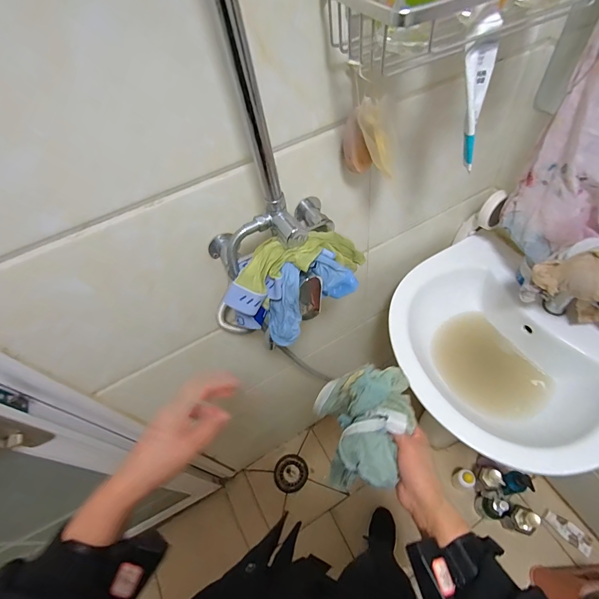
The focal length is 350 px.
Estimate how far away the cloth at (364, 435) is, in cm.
48.0
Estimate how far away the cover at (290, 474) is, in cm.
139.9
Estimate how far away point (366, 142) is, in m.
0.468
